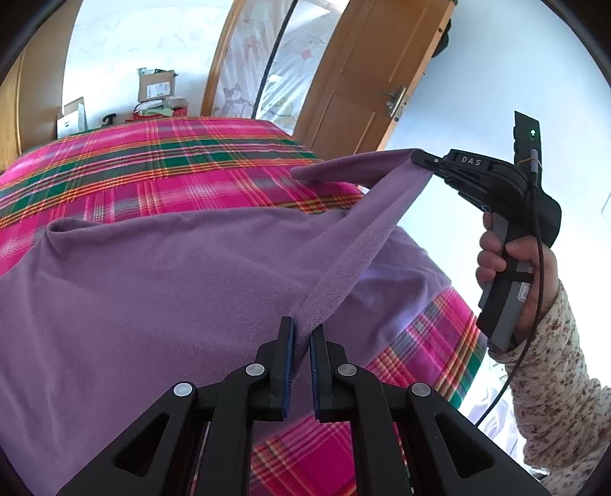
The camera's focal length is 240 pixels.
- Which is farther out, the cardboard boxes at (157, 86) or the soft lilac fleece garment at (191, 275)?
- the cardboard boxes
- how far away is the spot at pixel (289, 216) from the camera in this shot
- 0.271m
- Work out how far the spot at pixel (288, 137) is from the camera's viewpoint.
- 0.530m
